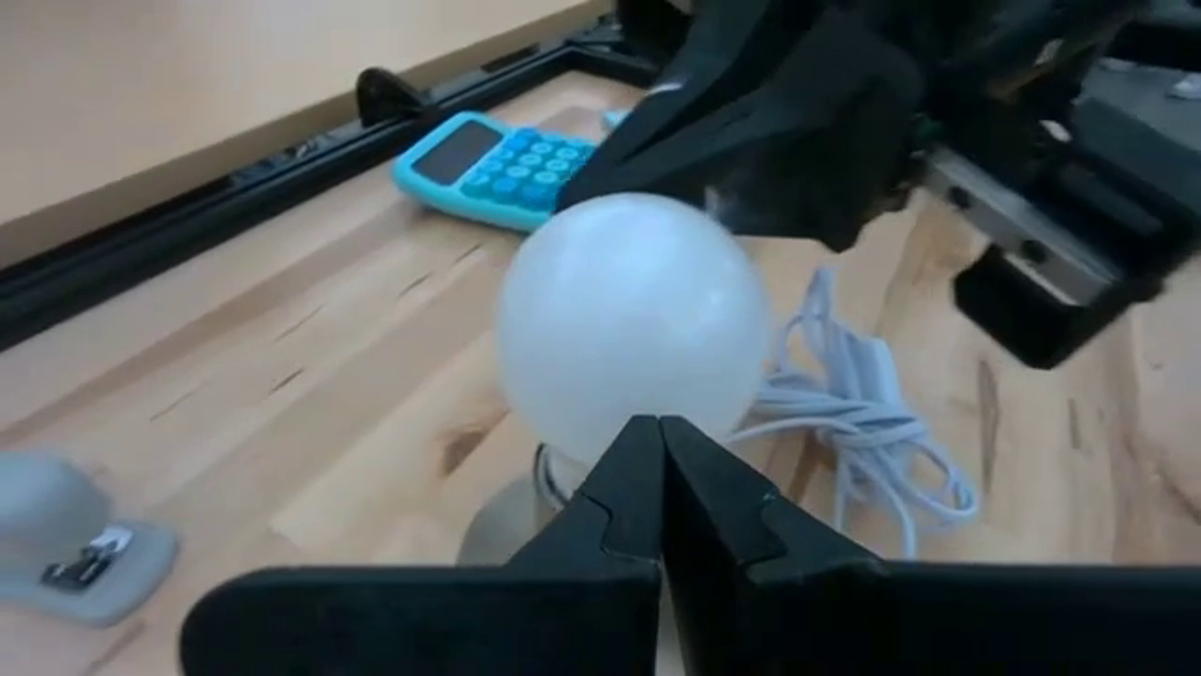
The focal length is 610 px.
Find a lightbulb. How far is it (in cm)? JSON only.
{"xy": [635, 312], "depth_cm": 13.5}
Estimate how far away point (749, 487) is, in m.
0.076
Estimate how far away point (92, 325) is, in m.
0.308
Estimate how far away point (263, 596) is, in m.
0.034
